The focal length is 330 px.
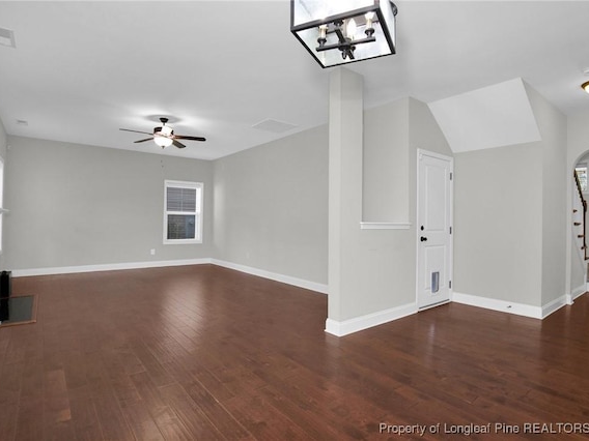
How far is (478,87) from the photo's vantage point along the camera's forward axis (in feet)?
12.3

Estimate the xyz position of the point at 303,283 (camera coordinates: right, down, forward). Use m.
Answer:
(0.16, 1.09, 5.77)

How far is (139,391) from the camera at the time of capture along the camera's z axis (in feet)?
7.44

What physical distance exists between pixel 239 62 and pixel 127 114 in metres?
2.57

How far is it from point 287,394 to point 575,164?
16.6 feet

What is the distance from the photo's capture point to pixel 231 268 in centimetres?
782

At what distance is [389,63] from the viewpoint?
10.7 ft

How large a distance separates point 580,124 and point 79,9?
5.92 m

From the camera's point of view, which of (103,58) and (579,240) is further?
(579,240)

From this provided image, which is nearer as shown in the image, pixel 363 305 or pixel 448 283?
pixel 363 305

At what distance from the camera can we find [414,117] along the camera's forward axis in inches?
163

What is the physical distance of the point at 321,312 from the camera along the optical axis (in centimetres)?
423

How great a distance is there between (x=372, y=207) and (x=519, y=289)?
2064mm

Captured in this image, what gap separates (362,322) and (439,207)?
2.03 m

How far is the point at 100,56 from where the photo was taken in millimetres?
3248

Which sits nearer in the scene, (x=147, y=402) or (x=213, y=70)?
(x=147, y=402)

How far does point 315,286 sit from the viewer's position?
5.49 meters

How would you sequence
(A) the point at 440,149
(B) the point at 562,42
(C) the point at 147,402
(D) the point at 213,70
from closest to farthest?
(C) the point at 147,402 < (B) the point at 562,42 < (D) the point at 213,70 < (A) the point at 440,149

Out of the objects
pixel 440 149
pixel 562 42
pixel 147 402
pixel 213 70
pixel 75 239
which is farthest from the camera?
pixel 75 239

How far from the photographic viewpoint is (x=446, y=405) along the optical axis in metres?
2.09

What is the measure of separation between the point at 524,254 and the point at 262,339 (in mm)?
3342

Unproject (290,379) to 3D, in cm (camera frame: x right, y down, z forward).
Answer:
(-3, 117, 244)

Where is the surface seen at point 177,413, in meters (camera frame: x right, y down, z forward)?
(-0.70, 1.16, 2.02)
